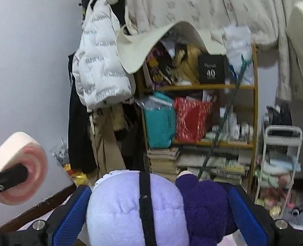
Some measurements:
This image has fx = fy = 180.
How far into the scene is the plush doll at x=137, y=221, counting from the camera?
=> Depth: 78 mm.
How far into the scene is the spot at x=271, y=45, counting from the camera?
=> Depth: 844 mm.
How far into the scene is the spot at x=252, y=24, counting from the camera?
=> Depth: 879 mm.
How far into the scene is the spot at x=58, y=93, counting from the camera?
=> Depth: 1225 mm.
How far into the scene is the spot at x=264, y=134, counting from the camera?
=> Depth: 719 mm.
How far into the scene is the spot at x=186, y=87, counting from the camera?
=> Depth: 992 mm.
